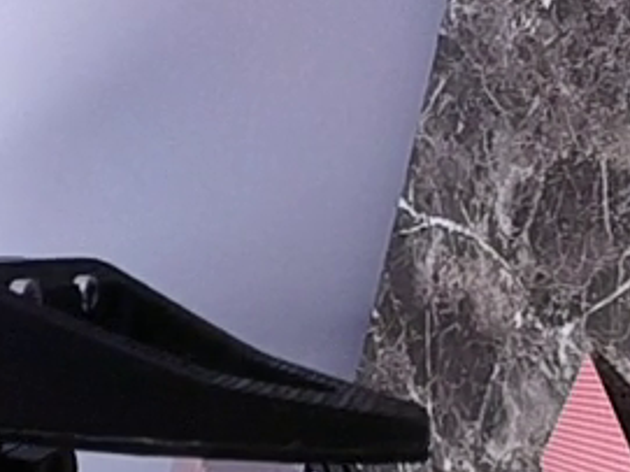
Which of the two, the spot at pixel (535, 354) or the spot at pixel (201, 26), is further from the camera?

spot at pixel (201, 26)

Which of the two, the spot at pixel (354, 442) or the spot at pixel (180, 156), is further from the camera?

spot at pixel (180, 156)

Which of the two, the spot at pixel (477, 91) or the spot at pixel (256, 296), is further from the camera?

spot at pixel (256, 296)

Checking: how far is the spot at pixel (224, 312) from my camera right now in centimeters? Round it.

60

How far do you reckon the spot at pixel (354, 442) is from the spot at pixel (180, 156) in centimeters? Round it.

46

